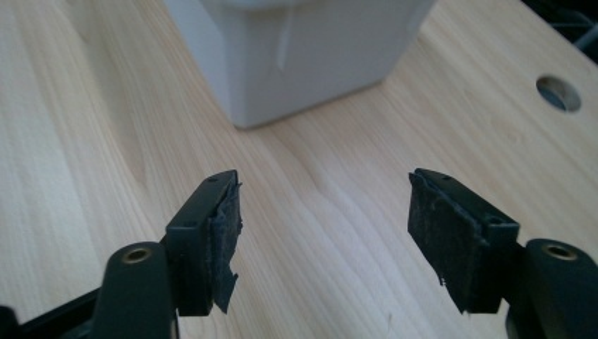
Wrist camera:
A string stretched from the surface at column 580, row 28 to the box @ column 303, row 58 would measure 203.7 cm.
Comparing how far the box @ column 303, row 58 and the surface at column 529, row 160 are from the camera, the farther is the surface at column 529, row 160.
The estimated depth of the surface at column 192, row 269 from the camera is 6.9 cm.
In this image, the depth of the surface at column 443, row 117 is roughly 28.4 cm.
Taking depth into account, the surface at column 145, row 133 and the surface at column 443, row 117 are 25.6 cm apart.
Relative to the surface at column 145, row 133, the surface at column 566, row 26 is further back by 129.1 cm.
From where the picture was taken, the surface at column 452, row 27 is about 34.8 cm away.
